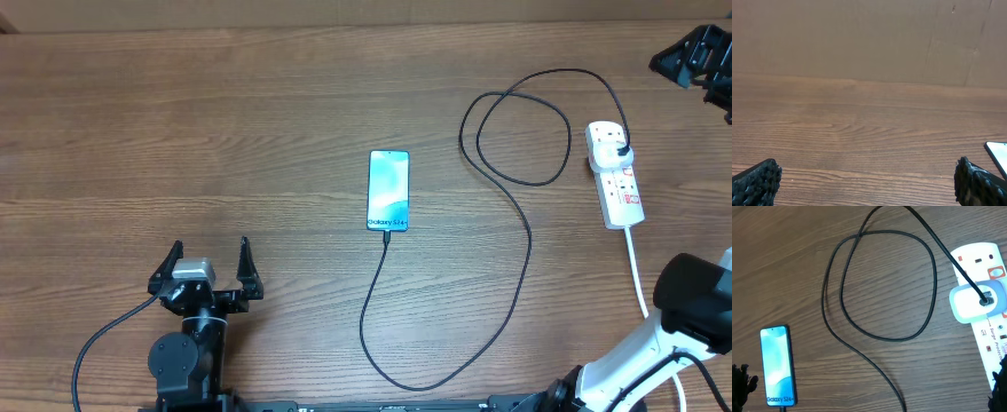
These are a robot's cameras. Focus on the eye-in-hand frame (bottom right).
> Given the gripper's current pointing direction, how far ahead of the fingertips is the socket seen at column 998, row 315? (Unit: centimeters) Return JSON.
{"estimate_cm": 23}
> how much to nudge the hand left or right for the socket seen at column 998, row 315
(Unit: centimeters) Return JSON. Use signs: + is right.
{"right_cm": 17}
